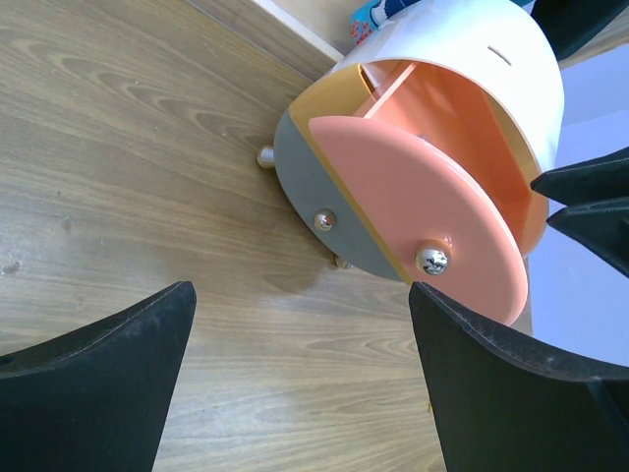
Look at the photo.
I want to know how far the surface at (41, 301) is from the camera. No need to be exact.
272 millimetres.
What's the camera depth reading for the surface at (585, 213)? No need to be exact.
208 millimetres.
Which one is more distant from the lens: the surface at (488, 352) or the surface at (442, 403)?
The surface at (442, 403).
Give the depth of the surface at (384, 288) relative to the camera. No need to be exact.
536 millimetres.
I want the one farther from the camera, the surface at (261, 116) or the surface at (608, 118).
The surface at (608, 118).
